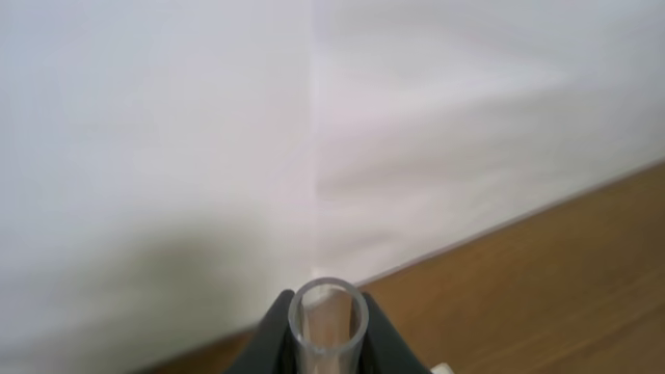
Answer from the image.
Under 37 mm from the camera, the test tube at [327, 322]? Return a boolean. False
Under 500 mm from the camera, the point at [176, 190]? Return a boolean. True
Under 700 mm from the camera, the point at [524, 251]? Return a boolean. True
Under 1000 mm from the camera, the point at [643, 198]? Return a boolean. True
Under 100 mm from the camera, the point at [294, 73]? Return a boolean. False
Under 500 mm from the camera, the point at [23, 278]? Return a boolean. True
